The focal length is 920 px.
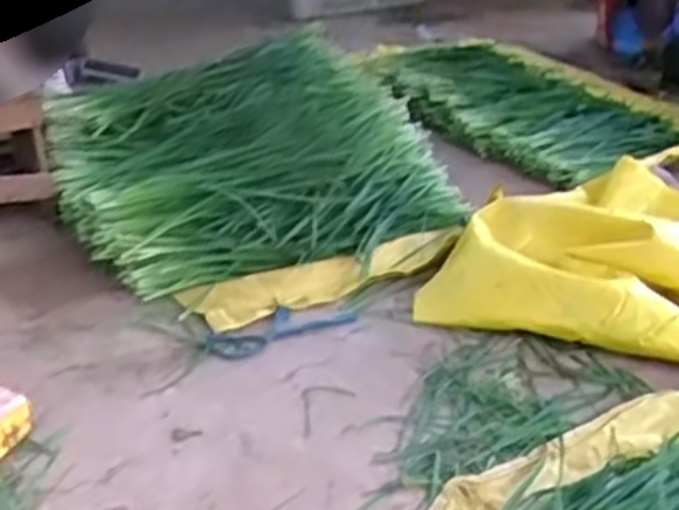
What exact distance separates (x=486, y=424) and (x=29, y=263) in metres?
0.776

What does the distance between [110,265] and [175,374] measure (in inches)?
12.38

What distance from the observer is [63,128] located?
66.72 inches

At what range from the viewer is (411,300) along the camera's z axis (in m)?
1.331

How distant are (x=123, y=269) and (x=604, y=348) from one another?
2.289ft

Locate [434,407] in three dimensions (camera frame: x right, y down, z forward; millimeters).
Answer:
(118, 189, 1136)

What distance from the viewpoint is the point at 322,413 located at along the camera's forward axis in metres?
1.140

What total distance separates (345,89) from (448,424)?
69.8cm

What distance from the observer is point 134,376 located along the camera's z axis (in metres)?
1.213

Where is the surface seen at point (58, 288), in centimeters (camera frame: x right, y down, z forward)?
(-41.8, 5.0, 139.0)

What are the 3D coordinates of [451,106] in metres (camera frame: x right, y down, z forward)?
(0.221, -0.294, 1.816)

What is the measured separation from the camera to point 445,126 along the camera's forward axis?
6.000 ft

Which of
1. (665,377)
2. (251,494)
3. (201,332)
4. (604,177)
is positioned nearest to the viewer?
(251,494)

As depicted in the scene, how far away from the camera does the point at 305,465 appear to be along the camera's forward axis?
106.6cm

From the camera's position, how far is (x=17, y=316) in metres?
1.322

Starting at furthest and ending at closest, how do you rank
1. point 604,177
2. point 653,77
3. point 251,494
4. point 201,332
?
point 653,77
point 604,177
point 201,332
point 251,494

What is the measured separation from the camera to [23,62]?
1.498 m

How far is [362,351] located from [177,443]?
11.00 inches

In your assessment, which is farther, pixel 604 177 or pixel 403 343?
pixel 604 177

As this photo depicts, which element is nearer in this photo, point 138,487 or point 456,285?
point 138,487

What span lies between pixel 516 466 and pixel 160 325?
0.545 metres

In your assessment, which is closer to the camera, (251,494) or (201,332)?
(251,494)

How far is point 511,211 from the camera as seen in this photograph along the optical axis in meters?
1.321
